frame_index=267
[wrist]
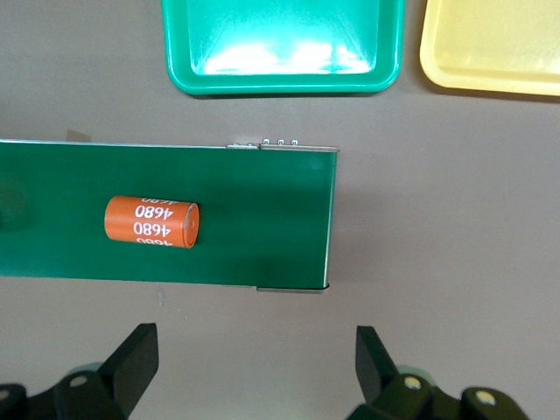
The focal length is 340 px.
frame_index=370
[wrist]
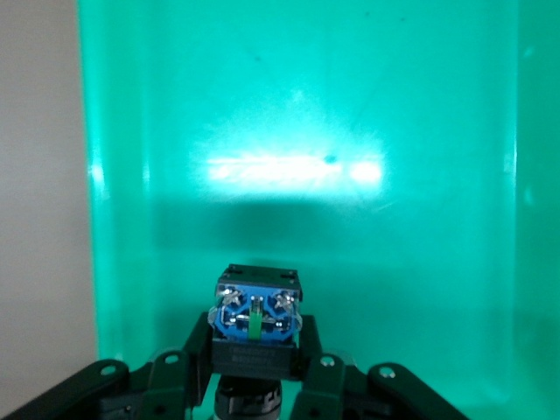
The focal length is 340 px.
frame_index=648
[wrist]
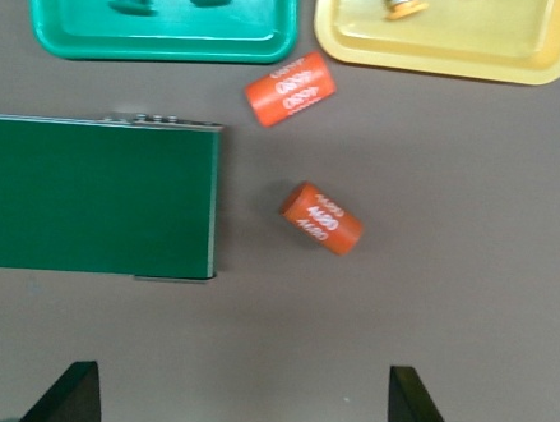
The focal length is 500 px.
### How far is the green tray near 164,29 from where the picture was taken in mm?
488mm

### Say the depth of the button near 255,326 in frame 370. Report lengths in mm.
133mm

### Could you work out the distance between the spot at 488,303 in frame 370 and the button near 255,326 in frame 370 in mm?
144mm

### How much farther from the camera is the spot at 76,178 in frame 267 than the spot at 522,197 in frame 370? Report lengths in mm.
158mm

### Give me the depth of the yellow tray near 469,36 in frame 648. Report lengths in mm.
499mm

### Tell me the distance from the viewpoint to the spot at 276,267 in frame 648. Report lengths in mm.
577mm

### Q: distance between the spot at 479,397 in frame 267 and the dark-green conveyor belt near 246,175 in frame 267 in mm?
281mm

